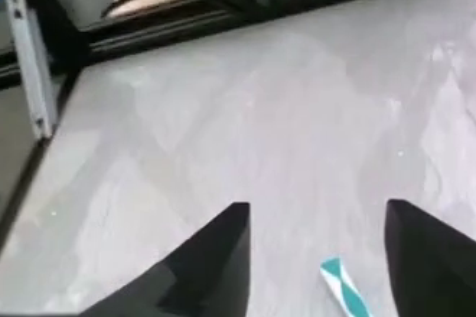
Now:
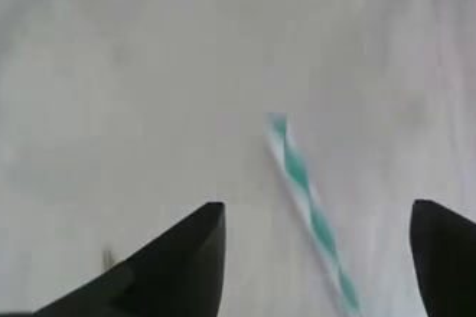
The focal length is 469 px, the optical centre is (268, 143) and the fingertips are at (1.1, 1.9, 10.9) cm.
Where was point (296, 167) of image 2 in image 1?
[355, 302]
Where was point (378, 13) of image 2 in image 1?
[401, 138]
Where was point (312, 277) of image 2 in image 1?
out of view
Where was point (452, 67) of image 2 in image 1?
out of view
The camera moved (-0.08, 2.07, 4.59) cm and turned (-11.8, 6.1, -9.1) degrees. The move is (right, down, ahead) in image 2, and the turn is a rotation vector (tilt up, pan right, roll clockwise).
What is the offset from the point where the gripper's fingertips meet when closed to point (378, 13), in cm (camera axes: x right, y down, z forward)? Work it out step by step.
Same point in image 1: (401, 138)
Lens distortion: small
Without the rotation = (401, 138) rotated by (11.8, -6.1, 9.1) degrees = (357, 59)
Parallax in y = 59 - 13 = 46 px
Pixels from centre = 59 - 143 = -84 px
Depth = (focal length × move down - pixels from centre × move ahead) / parallax = (469 × 2.07 - (-84) × 4.59) / 46 = (970.83 - (-385.56)) / 46 = 1356.39 / 46 = 29.5 cm
Right of the camera = (x - centre x) × depth / focal length = (378 - 268) × 29.5 / 469 = 6.9 cm
Down from the camera = (y - centre y) × depth / focal length = (13 - 143) × 29.5 / 469 = -8.2 cm
From the fingertips = (right, down, depth) - fingertips = (6.9, -8.2, 29.5) - (1.1, 1.9, 10.9) = (5.8, -10.1, 18.6) cm
If I closed now, would that point be between the fingertips? no
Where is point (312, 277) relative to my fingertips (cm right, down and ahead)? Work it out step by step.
Same point in image 1: out of view, so can't triangulate
Estimated depth ≈ 22.5 cm
Right of the camera = (x - centre x) × depth / focal length = (312 - 268) × 22.5 / 469 = 2.1 cm
Down from the camera = (y - centre y) × depth / focal length = (277 - 143) × 22.5 / 469 = 6.4 cm
From the fingertips = (right, down, depth) - fingertips = (2.1, 6.4, 22.5) - (1.1, 1.9, 10.9) = (1.0, 4.5, 11.6) cm
If I closed now, would that point be between the fingertips? no
